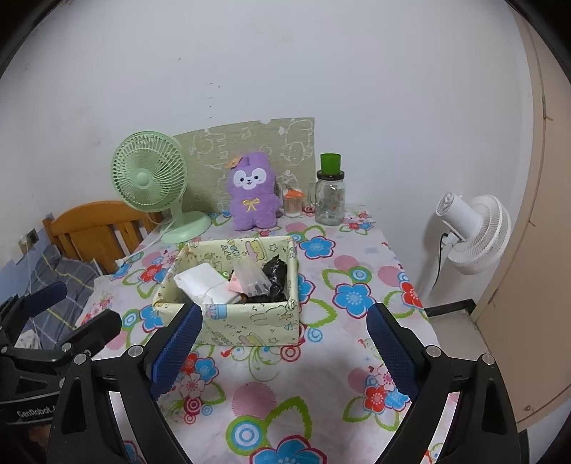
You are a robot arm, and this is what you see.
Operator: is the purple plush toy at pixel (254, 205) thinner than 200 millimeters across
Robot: yes
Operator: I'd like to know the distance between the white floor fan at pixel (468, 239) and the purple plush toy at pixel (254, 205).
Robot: 668 millimeters
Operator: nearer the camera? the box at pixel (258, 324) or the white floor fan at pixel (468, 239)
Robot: the box
